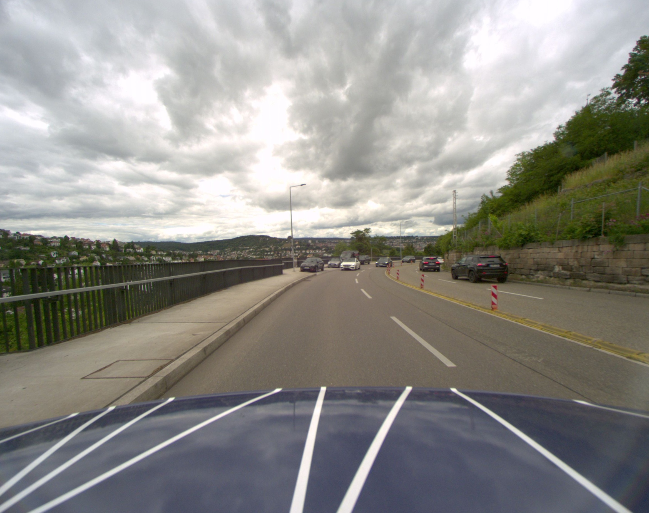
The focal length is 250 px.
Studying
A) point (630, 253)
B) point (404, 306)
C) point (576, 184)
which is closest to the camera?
point (404, 306)

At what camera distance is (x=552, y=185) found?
23615 mm

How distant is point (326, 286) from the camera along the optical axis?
14.5m

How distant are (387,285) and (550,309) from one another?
770cm

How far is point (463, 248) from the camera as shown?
23382 millimetres

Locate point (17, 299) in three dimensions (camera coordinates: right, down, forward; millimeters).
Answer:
(-4665, 647, 3813)

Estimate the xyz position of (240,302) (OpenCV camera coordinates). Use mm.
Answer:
(-2919, 1614, 8707)

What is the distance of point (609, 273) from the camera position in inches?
385

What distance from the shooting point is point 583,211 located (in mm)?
13478

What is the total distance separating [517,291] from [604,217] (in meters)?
4.18

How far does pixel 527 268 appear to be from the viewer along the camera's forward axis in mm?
13987

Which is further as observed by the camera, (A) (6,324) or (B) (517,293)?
(B) (517,293)

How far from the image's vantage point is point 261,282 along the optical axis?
51.5 feet

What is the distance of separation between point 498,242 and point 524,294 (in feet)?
21.8

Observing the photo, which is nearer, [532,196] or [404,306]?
[404,306]

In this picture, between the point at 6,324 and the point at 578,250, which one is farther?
the point at 578,250

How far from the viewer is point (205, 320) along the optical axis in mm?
6352

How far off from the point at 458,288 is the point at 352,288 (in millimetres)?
5479

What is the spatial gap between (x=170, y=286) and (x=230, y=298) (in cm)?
253

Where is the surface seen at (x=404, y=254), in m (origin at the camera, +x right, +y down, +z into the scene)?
(23.59, -0.41, 75.06)

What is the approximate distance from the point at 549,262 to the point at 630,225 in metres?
3.82

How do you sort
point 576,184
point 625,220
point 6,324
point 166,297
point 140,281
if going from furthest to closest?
point 576,184, point 625,220, point 166,297, point 140,281, point 6,324

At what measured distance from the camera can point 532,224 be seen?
14125mm
